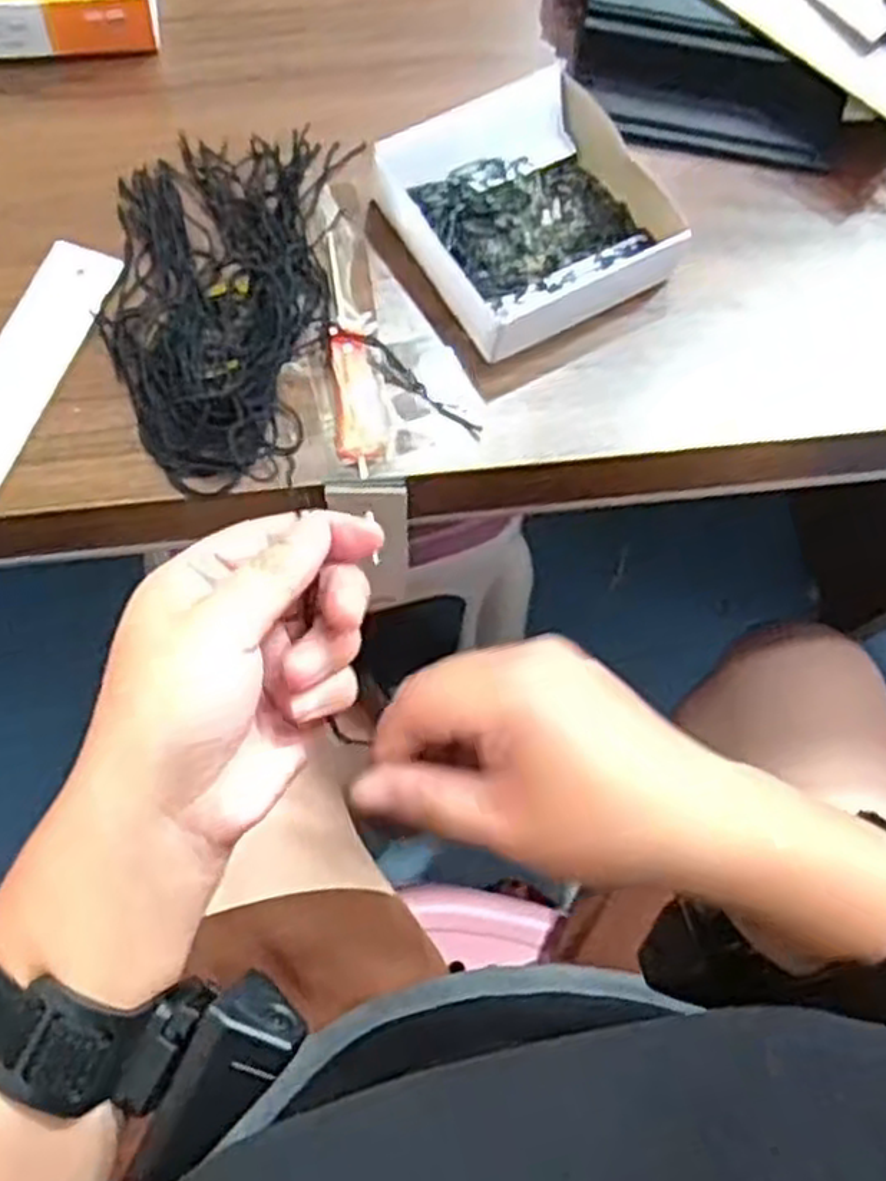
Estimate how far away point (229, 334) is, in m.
0.404
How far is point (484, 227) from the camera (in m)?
0.410
